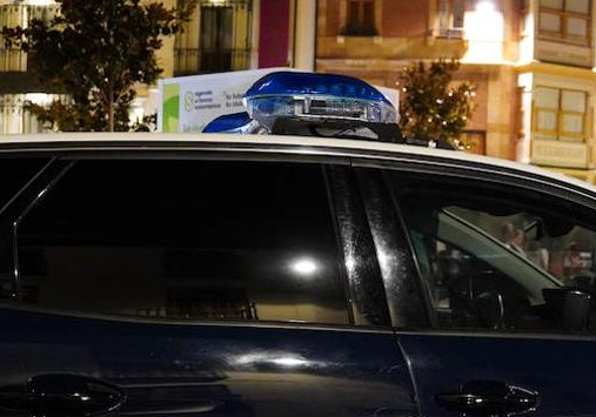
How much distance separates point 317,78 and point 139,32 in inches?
490

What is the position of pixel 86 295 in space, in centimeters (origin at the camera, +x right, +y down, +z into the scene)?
(-51, 21, 296)

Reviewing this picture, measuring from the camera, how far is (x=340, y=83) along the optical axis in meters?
9.96

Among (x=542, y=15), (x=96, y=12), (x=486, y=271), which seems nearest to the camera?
(x=486, y=271)

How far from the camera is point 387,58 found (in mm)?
42319

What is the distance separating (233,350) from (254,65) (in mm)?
40466

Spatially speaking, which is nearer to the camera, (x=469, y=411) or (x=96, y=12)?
(x=469, y=411)

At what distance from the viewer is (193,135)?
3.32 metres

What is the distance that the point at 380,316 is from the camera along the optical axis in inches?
121

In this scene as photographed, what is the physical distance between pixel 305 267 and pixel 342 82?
7004 millimetres

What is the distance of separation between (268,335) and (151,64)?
19.6 m

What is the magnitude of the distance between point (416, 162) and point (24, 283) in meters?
1.10

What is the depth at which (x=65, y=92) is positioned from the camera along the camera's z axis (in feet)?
76.8

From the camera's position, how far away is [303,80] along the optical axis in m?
9.72

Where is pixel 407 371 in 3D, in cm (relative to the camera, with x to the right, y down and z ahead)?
(27, 41, 299)

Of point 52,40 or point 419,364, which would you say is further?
point 52,40

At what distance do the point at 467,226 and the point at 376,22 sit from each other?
1538 inches

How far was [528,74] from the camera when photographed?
41891 mm

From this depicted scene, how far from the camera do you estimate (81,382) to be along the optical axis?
2812 mm

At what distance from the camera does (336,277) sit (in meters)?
3.09

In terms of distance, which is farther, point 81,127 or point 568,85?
point 568,85

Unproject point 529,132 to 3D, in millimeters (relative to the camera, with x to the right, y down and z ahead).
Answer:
(8053, -2670, 41636)

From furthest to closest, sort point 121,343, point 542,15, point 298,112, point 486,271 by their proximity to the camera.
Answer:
point 542,15 > point 298,112 > point 486,271 > point 121,343
